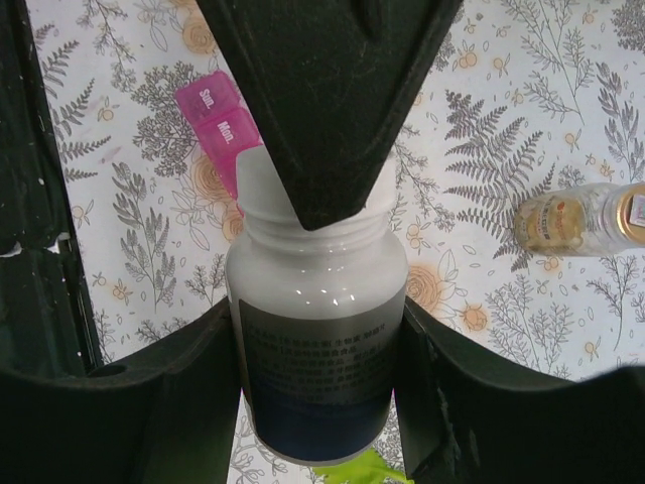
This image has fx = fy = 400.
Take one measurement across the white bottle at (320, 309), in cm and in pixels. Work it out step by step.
Actual size ≈ 4.6 cm
Edges: (230, 299), (401, 318)
Size in the image = √((401 − 230)² + (318 − 299)²) = 172 px
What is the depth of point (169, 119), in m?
0.289
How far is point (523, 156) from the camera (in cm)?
32.6
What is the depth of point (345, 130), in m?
0.070
